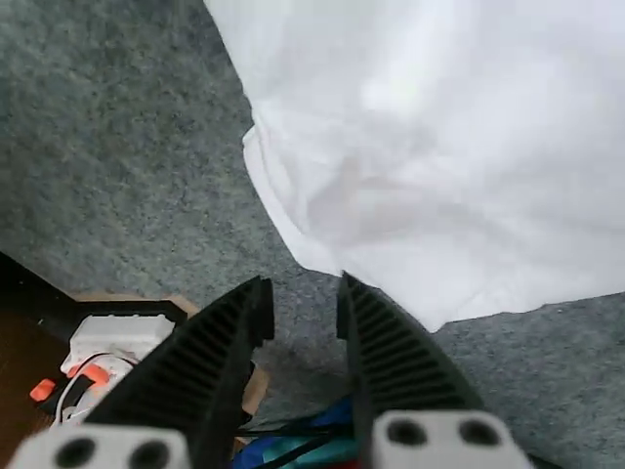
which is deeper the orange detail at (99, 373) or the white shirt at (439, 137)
The orange detail
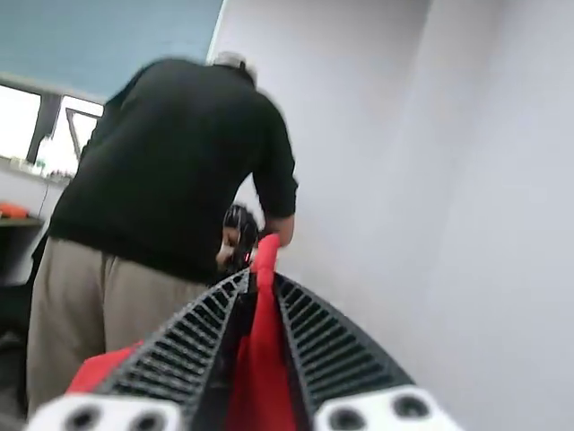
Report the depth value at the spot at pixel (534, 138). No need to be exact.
34 inches
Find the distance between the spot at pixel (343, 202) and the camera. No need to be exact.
58 inches
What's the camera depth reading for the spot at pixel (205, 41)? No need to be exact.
73 inches
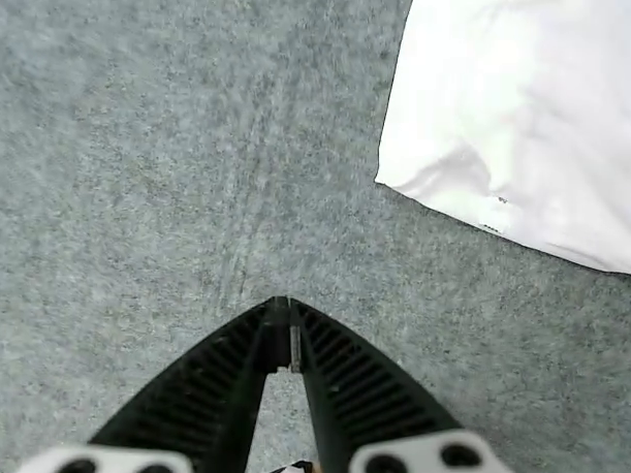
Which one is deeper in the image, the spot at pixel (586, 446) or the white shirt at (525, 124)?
The spot at pixel (586, 446)
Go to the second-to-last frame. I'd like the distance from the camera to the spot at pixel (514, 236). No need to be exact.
33 inches
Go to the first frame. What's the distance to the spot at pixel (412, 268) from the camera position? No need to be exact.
8 inches
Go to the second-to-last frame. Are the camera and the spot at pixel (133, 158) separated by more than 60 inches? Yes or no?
No
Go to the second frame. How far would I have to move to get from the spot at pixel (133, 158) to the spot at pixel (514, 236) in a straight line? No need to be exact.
30 inches
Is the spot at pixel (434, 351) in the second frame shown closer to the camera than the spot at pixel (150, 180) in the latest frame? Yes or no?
No
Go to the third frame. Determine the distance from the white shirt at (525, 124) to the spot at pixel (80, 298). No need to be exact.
10 inches
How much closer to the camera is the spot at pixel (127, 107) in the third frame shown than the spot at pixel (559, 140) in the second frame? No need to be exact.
23 inches
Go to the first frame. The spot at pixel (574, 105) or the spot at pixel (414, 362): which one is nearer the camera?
The spot at pixel (414, 362)
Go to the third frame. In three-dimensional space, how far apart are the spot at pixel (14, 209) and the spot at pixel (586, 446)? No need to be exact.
13 inches
